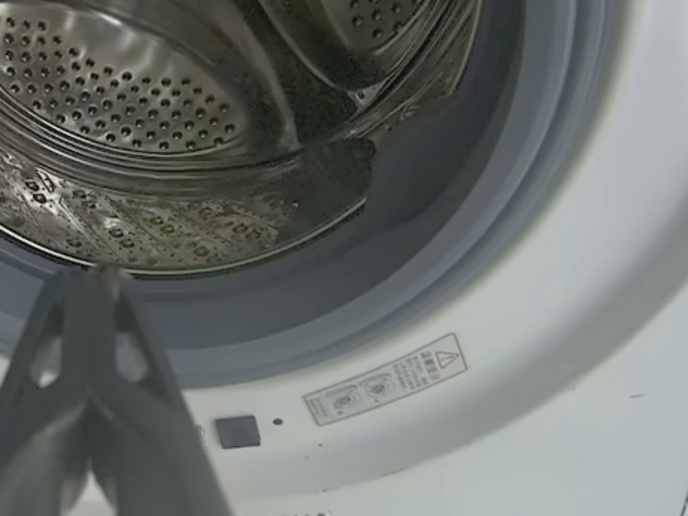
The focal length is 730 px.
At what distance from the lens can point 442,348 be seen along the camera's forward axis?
396 mm

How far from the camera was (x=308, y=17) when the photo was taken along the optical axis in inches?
26.88

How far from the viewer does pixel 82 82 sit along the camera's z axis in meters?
0.682

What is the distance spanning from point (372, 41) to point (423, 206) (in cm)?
37.6

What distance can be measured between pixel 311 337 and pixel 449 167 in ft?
0.338

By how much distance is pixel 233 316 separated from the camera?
1.284 ft

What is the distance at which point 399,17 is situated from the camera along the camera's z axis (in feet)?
2.284

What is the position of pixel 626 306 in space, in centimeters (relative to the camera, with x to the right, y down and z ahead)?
(11.9, 2.1, 37.9)

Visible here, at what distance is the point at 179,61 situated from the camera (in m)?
0.688

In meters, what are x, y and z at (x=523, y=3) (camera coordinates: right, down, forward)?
(0.063, -0.094, 0.302)

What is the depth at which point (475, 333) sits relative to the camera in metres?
0.392

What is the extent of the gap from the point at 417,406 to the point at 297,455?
71 mm

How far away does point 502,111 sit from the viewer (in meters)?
0.329

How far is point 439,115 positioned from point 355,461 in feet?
0.614

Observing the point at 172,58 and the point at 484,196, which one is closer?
the point at 484,196

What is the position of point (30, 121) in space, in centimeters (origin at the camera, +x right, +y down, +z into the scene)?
(-30.4, -13.7, 68.3)

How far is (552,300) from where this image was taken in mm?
384

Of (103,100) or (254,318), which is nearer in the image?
(254,318)

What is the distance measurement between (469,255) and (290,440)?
144 millimetres

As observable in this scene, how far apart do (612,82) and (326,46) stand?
415 millimetres

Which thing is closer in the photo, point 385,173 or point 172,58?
point 385,173
